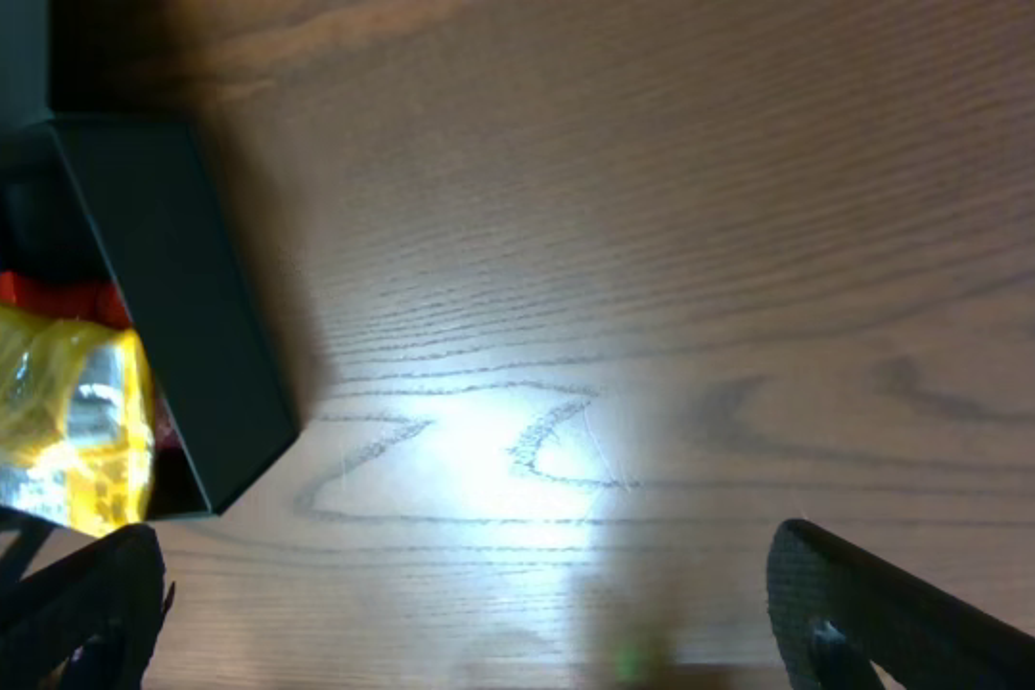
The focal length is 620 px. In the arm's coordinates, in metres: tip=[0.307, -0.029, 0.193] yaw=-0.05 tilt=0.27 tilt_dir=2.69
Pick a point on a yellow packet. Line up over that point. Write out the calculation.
Yellow packet: at (43, 443)
Where the gripper would land: (570, 277)
Gap right in the picture ≈ -0.218 m
Gap up in the picture ≈ -0.066 m
Picture right, in the arm's axes = (cos(yaw), sin(yaw)) = (cos(-0.05), sin(-0.05)) = (0.999, -0.050)
Picture up, in the arm's axes = (-sin(yaw), cos(yaw)) = (0.050, 0.999)
Move = gap right · picture right + gap up · picture up = -0.218 · (0.999, -0.050) + (-0.066) · (0.050, 0.999) = (-0.221, -0.055) m
Goal = tip + move = (0.307, -0.029) + (-0.221, -0.055) = (0.086, -0.084) m
Length of the move = √((-0.221)² + (-0.055)²) = 0.228 m
Lined up already (within 0.02 m)? 0.228 ≥ 0.02, so no
